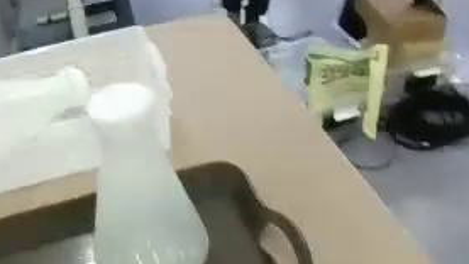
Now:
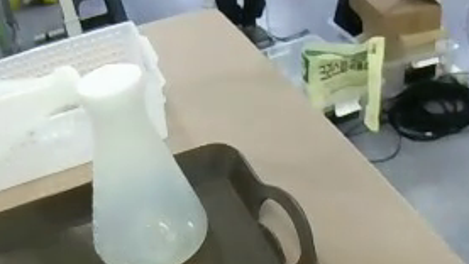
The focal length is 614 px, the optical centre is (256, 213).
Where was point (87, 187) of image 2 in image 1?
[89, 198]
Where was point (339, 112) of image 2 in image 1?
[338, 117]
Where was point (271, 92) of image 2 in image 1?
[277, 108]
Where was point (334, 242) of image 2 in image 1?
out of view
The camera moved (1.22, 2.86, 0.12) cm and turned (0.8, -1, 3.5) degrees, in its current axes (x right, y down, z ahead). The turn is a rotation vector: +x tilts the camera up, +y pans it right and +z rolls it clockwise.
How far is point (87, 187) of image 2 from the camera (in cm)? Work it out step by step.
In image 1: (89, 198)
Lens distortion: too large to triangulate
Depth by eye ≈ 59.4 cm
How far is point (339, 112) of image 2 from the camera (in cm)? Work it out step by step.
In image 1: (338, 117)
Lens distortion: small
With the camera's turn undone = (338, 117) rotated by (-0.8, 1, -3.5) degrees = (343, 120)
Shift in y = 120 − 112 = 8 px, too small to triangulate
Depth by eye ≈ 211.0 cm
